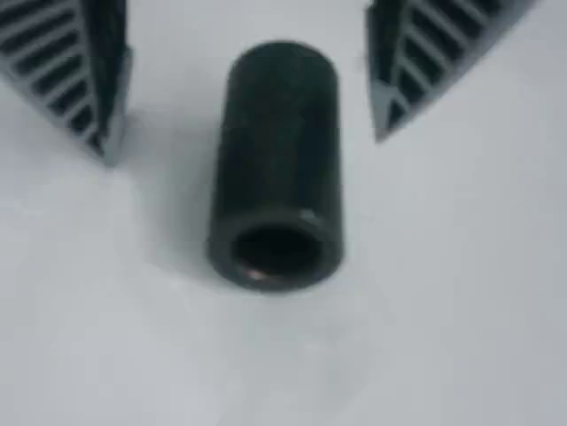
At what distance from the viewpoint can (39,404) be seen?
191 millimetres

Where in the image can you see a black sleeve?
(276, 191)

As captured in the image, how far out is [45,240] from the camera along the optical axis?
0.19 meters

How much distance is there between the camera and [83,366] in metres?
0.19

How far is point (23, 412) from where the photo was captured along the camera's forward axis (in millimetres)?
190

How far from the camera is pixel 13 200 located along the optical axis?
0.18 m

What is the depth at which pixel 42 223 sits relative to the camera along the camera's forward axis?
7.31 inches

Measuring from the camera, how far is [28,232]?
0.19 metres

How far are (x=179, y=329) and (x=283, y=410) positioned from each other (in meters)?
0.07

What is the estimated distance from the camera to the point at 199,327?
0.20 metres

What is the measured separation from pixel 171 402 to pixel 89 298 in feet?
0.21

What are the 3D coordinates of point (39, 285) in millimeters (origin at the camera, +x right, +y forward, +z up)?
(-113, 192, -37)

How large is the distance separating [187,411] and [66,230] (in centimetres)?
10.4

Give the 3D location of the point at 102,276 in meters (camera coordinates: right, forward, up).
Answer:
(-0.084, 0.193, -0.033)

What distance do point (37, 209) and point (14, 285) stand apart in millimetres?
38
